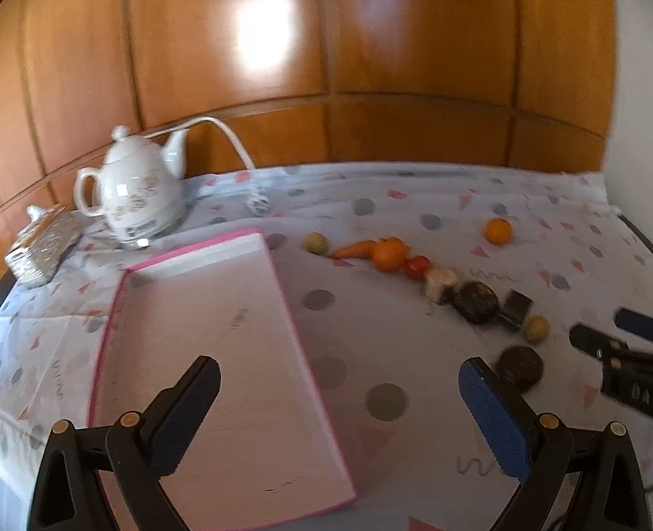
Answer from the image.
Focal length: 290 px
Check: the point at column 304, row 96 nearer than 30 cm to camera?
no

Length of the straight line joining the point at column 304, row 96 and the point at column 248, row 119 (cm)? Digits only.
11

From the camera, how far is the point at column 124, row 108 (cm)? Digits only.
41

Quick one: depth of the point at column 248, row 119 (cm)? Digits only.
47

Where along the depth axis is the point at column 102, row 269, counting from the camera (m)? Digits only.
0.35

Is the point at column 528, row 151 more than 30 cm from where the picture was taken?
yes

